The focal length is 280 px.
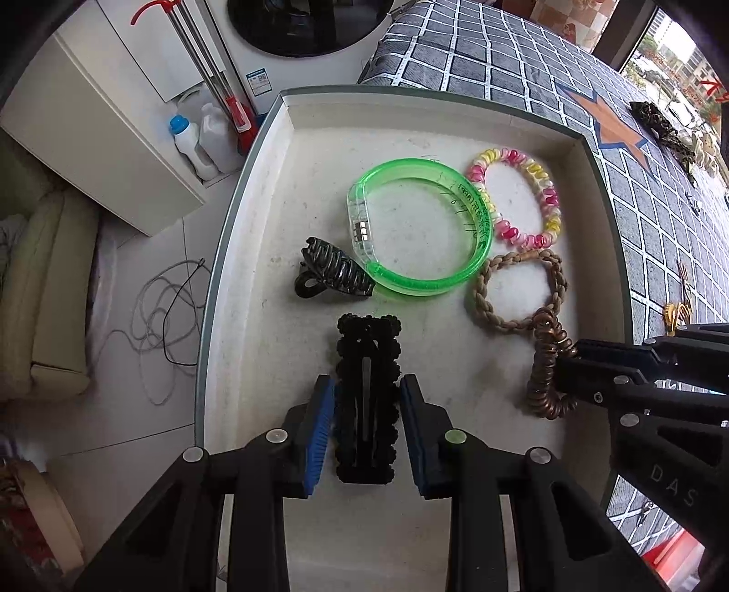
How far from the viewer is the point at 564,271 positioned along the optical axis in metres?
0.14

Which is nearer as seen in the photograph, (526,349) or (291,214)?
(526,349)

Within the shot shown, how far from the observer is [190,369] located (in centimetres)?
70.4

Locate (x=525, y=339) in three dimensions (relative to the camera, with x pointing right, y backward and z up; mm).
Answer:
(84, -133, -15)

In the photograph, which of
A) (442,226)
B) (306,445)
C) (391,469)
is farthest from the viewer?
(442,226)

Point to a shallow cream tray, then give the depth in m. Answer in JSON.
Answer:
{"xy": [292, 136], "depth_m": 0.164}

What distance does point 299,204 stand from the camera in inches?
6.08

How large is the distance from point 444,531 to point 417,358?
0.10 m

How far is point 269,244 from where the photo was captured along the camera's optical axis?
0.494 ft

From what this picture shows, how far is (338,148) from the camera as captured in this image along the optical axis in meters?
0.16

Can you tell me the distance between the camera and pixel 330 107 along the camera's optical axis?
14.9cm

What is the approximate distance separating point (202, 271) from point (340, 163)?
77.7 cm

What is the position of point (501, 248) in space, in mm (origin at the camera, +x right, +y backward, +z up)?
(75, -142, 35)

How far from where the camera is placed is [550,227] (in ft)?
0.46

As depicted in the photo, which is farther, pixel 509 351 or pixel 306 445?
pixel 509 351

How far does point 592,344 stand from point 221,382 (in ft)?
0.61

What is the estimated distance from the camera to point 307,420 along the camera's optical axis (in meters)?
0.09

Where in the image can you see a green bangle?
(479, 218)

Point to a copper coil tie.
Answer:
(545,364)

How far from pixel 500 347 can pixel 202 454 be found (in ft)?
0.45

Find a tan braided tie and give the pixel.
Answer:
[483,291]

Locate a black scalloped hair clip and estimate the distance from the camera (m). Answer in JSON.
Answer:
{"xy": [368, 410], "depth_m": 0.122}
